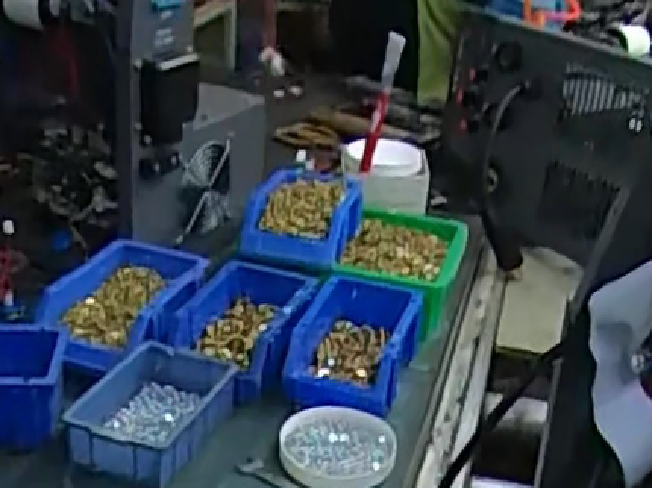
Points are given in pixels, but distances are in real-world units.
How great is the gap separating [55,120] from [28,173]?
5.62 inches

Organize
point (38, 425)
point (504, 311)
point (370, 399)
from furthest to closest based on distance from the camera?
point (504, 311)
point (370, 399)
point (38, 425)

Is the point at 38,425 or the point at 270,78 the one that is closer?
the point at 38,425

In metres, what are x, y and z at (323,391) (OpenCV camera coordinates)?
(-0.002, 0.145, 0.952)

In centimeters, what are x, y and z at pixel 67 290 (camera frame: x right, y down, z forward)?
(-26.6, 4.8, 99.9)

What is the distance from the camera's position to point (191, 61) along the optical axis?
1.107m

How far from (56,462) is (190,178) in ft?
1.416

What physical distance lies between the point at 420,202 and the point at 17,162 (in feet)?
1.769

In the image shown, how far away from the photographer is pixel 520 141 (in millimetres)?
1402

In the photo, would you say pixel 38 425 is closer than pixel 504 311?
Yes

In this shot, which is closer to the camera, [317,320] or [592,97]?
[317,320]

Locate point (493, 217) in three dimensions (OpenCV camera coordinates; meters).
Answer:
(0.251, -0.040, 1.466)

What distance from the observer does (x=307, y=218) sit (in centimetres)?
114.8

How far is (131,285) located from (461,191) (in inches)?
23.74

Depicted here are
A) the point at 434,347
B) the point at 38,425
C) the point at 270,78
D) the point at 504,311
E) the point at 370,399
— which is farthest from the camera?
the point at 270,78

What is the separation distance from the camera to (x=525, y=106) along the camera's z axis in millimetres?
1367

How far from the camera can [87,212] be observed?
1.205 metres

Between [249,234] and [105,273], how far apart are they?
0.166 m

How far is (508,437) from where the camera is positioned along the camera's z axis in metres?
1.067

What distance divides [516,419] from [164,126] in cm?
49.6

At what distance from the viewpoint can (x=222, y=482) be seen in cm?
82.8

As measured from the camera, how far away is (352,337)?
1.037 meters

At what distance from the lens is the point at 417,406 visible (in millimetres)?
975
